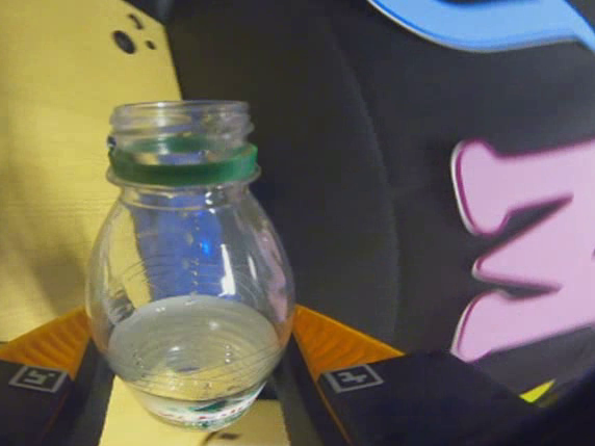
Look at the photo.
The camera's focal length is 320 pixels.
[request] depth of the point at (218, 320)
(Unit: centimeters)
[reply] Its depth is about 8.4 cm.
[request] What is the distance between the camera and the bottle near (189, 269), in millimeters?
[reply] Close to 80 mm.
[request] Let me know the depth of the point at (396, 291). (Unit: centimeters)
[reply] 37.7 cm.
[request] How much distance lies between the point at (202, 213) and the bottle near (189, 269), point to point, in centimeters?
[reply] Just about 1.7 cm.
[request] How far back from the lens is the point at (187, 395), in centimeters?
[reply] Estimated at 8.7 cm.
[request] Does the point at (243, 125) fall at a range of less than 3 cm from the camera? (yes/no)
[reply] No.
